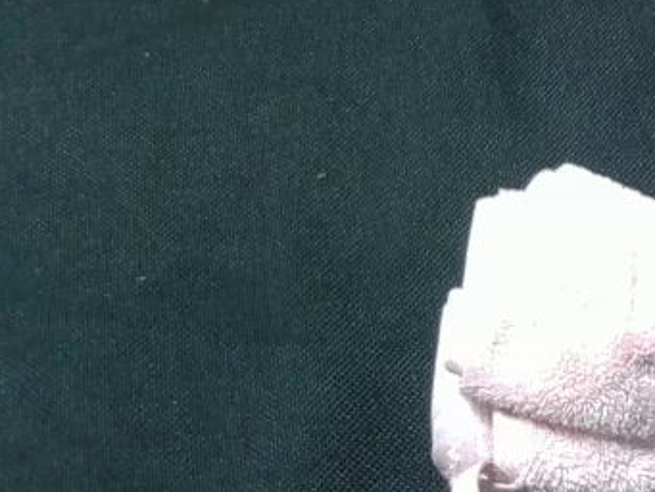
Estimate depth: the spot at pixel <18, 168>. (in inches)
Roughly 16.9 inches from the viewpoint.
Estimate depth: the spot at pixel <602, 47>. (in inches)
Roughly 17.8 inches from the viewpoint.
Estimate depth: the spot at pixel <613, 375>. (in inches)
Roughly 12.0 inches from the viewpoint.
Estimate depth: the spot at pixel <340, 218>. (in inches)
Roughly 16.3 inches from the viewpoint.
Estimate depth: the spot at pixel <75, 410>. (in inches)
Roughly 15.0 inches from the viewpoint.
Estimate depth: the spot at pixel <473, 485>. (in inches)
Roughly 12.3 inches from the viewpoint.
